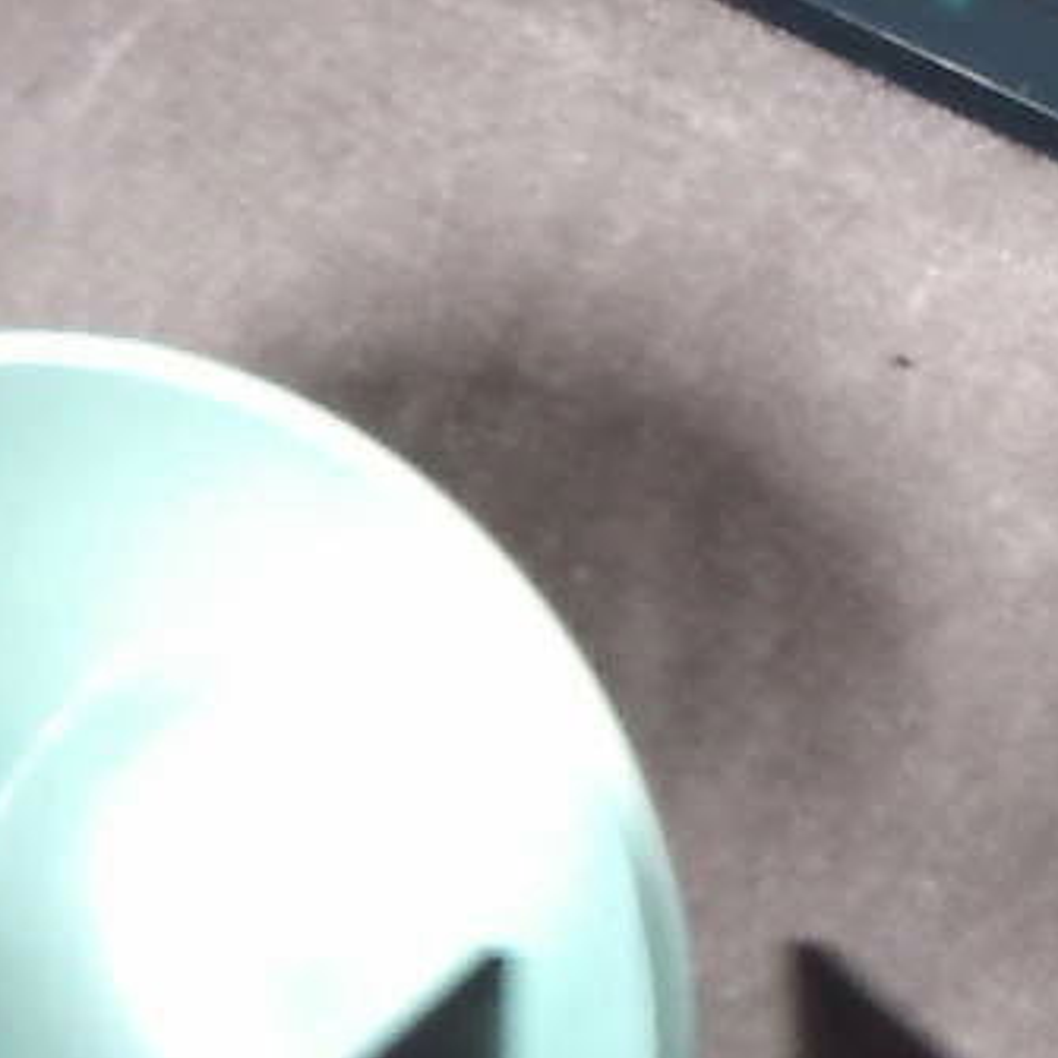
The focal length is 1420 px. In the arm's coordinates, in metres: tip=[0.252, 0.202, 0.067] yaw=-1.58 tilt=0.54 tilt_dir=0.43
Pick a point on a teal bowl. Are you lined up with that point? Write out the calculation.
Teal bowl: at (96, 740)
Spot straight below the gripper: (655, 991)
Gap right in the picture ~ -0.075 m
Gap up in the picture ~ 0.023 m
Picture right, in the arm's axes = (cos(yaw), sin(yaw)) = (cos(-1.58), sin(-1.58)) = (-0.009, -1.000)
Picture up, in the arm's axes = (-sin(yaw), cos(yaw)) = (1.000, -0.009)
Move = gap right * picture right + gap up * picture up = -0.075 * (-0.009, -1.000) + 0.023 * (1.000, -0.009) = (0.024, 0.075) m
Target = tip + move = (0.252, 0.202) + (0.024, 0.075) = (0.276, 0.277) m
Length of the move = sqrt(0.024**2 + 0.075**2) = 0.079 m
Lined up (within 0.02 m)? 0.079 >= 0.02, so no
